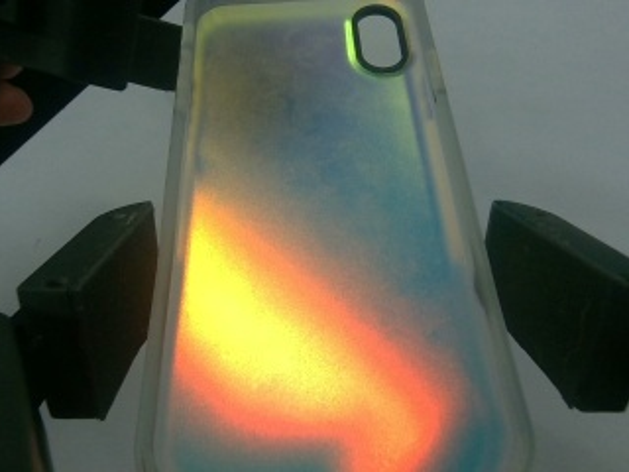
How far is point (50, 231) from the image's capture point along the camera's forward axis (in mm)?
293

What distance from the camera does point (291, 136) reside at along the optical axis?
3.84 inches

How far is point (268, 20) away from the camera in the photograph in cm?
11.9

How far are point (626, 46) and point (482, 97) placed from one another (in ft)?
0.22

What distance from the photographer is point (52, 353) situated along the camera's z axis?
0.07 m

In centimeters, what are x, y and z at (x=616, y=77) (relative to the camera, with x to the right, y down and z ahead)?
(14.1, -7.4, 20.7)

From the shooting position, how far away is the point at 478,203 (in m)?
0.19

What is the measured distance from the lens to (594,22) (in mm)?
233

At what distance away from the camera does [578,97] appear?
0.21 meters

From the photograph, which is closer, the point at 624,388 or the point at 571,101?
the point at 624,388

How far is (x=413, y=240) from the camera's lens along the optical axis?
8.6cm

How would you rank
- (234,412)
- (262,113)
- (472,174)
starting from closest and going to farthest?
1. (234,412)
2. (262,113)
3. (472,174)

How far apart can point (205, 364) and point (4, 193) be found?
37.4 cm

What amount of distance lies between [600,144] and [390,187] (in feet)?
0.48

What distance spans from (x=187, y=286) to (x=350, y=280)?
31 mm

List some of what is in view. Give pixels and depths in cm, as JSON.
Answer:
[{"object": "phone case", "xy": [317, 295], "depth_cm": 8.2}]

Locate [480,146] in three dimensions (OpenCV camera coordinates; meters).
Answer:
(0.079, -0.043, 0.210)

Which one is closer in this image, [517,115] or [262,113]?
[262,113]
